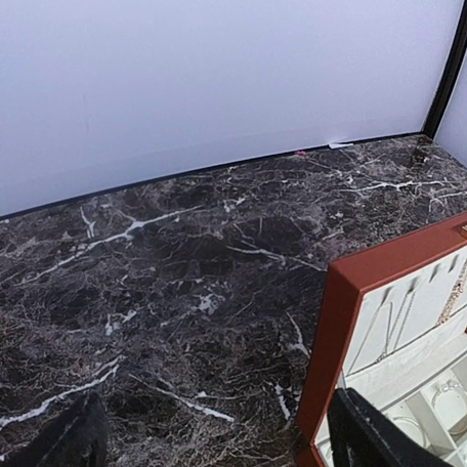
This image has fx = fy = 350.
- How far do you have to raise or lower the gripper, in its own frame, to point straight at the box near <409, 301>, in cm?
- 5.1 cm down.
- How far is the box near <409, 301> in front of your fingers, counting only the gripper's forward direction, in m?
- 0.117 m.
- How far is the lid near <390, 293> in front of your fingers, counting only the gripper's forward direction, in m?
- 0.105 m.
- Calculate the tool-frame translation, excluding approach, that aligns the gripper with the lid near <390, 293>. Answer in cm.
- 11.1 cm right, then 3.4 cm down.
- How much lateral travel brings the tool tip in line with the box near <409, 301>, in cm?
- 13.8 cm right.
